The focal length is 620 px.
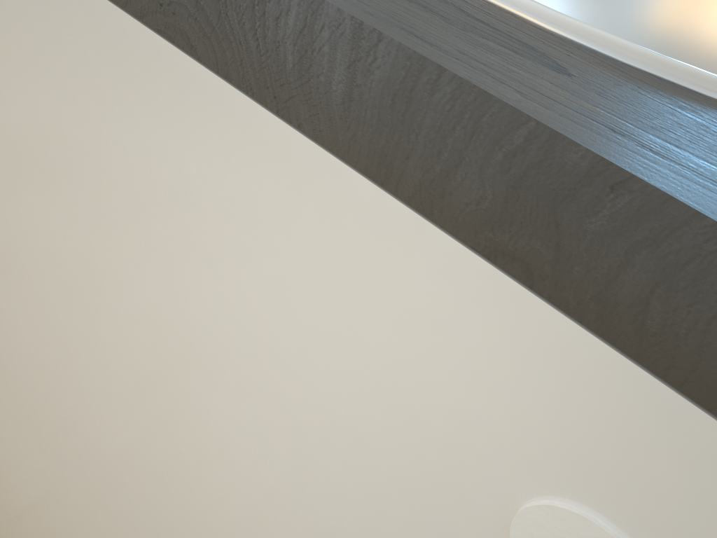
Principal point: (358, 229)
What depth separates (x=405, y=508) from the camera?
0.23 m

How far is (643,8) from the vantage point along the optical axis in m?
0.52

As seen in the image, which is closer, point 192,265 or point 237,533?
point 192,265

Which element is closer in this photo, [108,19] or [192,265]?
[108,19]

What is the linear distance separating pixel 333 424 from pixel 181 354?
0.09 metres

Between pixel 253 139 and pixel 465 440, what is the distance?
0.39ft

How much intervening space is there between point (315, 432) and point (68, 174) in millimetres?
170

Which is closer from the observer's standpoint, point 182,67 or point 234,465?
point 182,67

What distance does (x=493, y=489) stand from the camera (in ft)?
0.64

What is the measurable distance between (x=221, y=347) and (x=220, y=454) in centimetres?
7

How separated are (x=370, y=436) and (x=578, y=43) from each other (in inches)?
5.9

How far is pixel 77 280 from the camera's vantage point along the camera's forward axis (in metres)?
0.34

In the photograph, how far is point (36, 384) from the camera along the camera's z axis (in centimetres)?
45

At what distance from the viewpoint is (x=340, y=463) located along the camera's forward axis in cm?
24

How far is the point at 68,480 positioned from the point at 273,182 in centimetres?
40

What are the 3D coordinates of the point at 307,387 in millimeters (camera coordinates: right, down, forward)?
(-20, 60, 237)

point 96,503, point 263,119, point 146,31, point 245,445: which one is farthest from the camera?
point 96,503

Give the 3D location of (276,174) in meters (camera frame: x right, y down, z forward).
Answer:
(-0.03, -0.02, 0.20)

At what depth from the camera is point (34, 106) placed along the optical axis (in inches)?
11.5

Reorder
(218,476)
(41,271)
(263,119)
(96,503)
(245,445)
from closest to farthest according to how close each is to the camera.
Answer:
(263,119) → (245,445) → (218,476) → (41,271) → (96,503)

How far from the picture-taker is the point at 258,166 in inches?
8.2

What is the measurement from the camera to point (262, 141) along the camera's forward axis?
0.20 metres

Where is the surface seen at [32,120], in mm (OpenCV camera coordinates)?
(-158, -53, 300)
